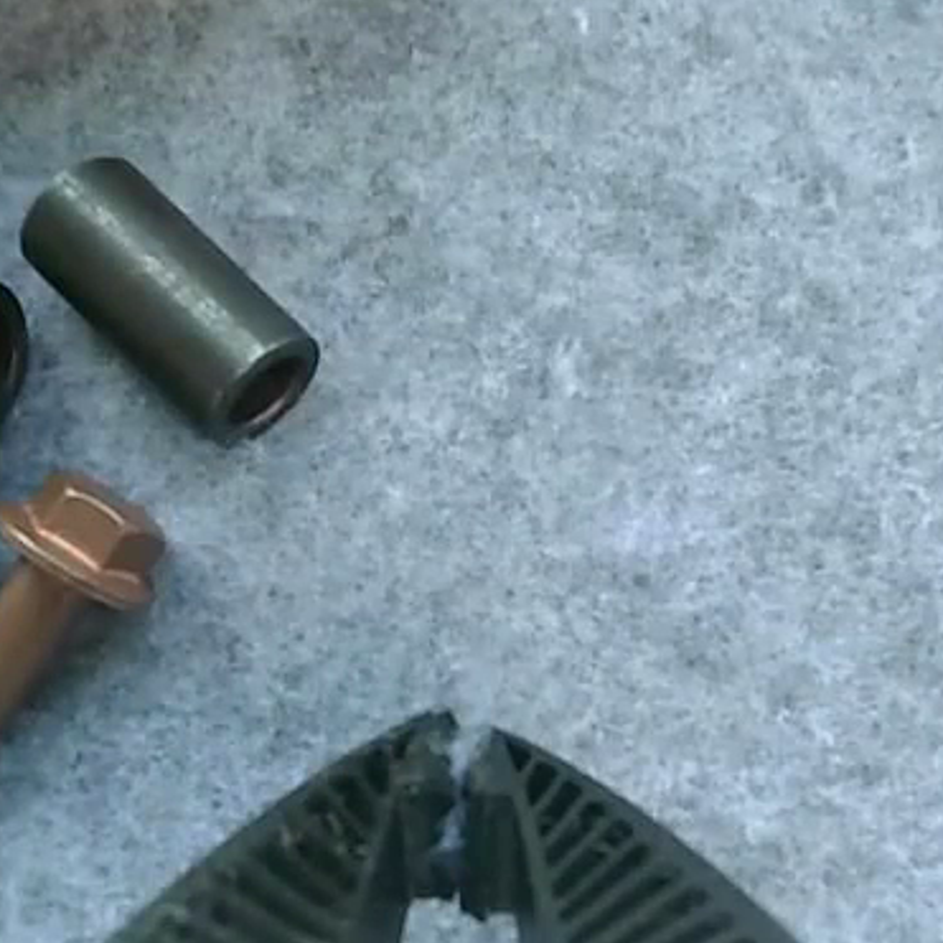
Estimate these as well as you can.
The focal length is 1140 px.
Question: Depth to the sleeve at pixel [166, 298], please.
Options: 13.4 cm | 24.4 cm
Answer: 13.4 cm

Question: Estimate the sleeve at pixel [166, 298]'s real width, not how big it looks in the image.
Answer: 1.7 cm.

